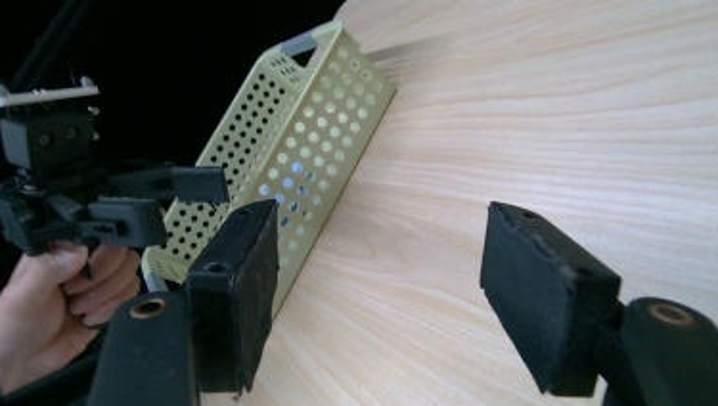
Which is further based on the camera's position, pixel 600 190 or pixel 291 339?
pixel 291 339

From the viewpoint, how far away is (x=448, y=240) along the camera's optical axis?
26.4cm

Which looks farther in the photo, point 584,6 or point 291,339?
point 291,339

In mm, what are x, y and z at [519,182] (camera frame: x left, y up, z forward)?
(-93, 12, 246)

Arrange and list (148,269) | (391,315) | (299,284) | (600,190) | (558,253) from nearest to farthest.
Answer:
(558,253)
(600,190)
(391,315)
(299,284)
(148,269)

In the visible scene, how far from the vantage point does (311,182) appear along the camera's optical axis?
36.0 centimetres

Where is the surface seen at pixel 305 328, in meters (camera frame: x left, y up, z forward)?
(0.043, -0.099, 0.329)

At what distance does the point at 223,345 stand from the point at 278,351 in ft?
0.958

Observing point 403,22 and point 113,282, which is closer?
point 113,282

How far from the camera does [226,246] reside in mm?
76

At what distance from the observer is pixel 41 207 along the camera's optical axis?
0.786 feet

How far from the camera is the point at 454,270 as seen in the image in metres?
0.250

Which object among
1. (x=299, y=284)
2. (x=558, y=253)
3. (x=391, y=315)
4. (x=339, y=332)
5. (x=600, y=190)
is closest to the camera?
(x=558, y=253)

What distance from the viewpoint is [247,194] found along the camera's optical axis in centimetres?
32.7

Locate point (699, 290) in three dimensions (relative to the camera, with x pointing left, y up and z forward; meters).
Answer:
(-0.128, -0.033, 0.162)

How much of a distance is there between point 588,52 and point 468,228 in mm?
128

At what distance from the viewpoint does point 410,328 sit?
0.254 metres

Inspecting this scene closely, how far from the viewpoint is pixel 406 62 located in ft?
1.352

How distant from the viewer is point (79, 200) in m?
0.254

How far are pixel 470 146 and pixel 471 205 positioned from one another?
4.9cm

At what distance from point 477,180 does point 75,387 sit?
0.245m

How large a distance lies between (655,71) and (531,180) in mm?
80

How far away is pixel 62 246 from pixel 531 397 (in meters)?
0.277
